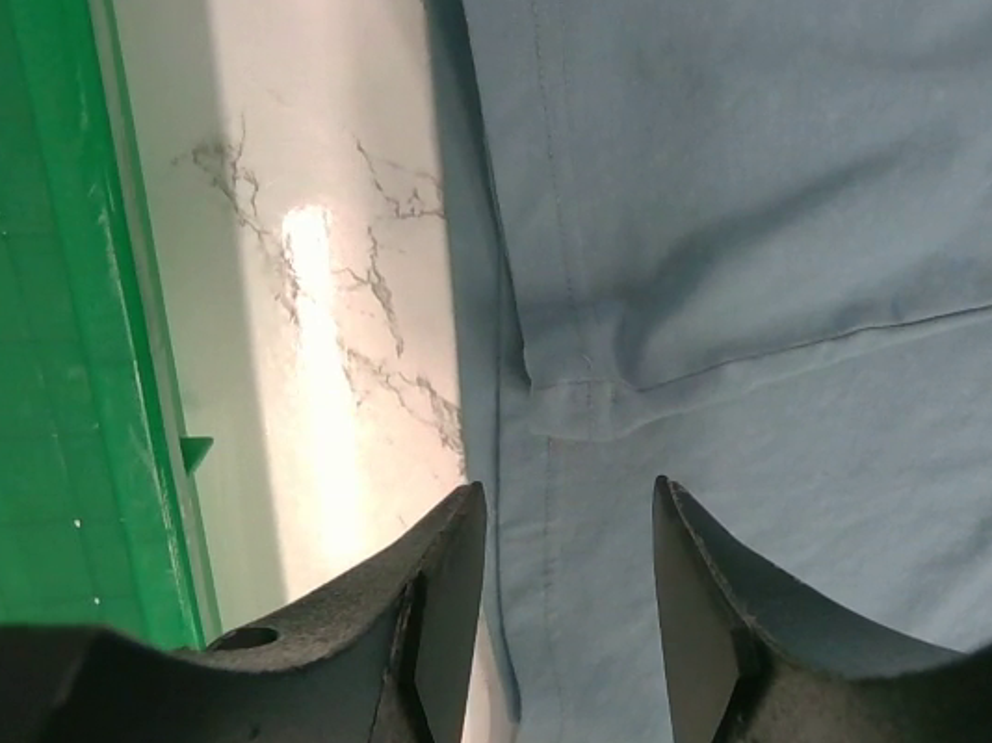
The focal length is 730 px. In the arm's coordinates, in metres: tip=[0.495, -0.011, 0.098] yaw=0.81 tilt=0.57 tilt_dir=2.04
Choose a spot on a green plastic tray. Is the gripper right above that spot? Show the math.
Green plastic tray: at (86, 534)
Spot straight below the gripper: (513, 381)
Error right in the image ≈ -0.128 m
Error up in the image ≈ -0.037 m
Image right, in the arm's axes = (cos(yaw), sin(yaw)) = (cos(0.81), sin(0.81)) = (0.689, 0.724)
Image up, in the arm's axes = (-sin(yaw), cos(yaw)) = (-0.724, 0.689)
Move = error right × image right + error up × image up = -0.128 × (0.689, 0.724) + (-0.037) × (-0.724, 0.689) = (-0.061, -0.118) m
Target = tip + move = (0.495, -0.011) + (-0.061, -0.118) = (0.434, -0.129) m
Distance to move = √((-0.061)² + (-0.118)²) = 0.133 m
Lined up (within 0.02 m)? 0.133 ≥ 0.02, so no
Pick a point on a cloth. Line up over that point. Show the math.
Cloth: at (734, 173)
Spot straight below the gripper: (513, 381)
Error right in the image ≈ 0.069 m
Error up in the image ≈ 0.060 m
Image right, in the arm's axes = (cos(yaw), sin(yaw)) = (cos(0.81), sin(0.81)) = (0.689, 0.724)
Image up, in the arm's axes = (-sin(yaw), cos(yaw)) = (-0.724, 0.689)
Move = error right × image right + error up × image up = 0.069 × (0.689, 0.724) + 0.060 × (-0.724, 0.689) = (0.004, 0.091) m
Target = tip + move = (0.495, -0.011) + (0.004, 0.091) = (0.499, 0.080) m
Distance to move = √(0.004² + 0.091²) = 0.091 m
Already lined up (within 0.02 m)? 0.091 ≥ 0.02, so no
